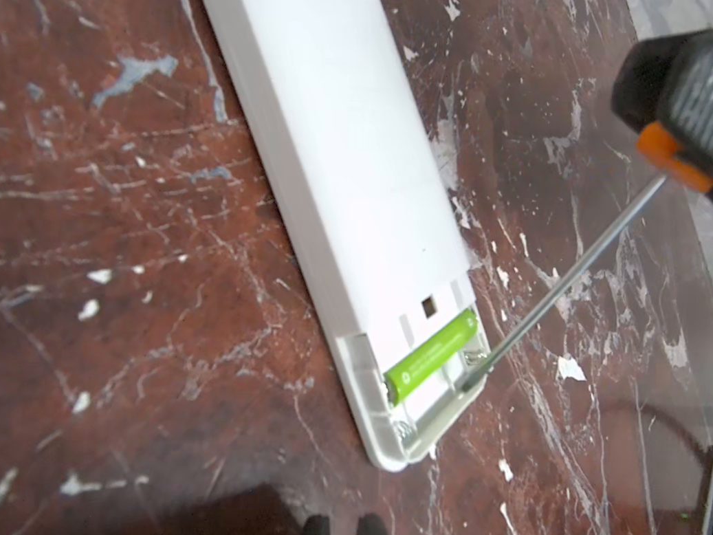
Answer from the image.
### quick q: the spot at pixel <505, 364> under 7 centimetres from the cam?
No

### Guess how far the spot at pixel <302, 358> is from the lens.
10.8 centimetres

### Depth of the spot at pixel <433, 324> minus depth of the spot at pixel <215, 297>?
2.3 centimetres

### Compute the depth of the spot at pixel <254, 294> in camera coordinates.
10.3 centimetres

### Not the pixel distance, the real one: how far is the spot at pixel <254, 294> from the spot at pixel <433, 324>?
4.7 centimetres

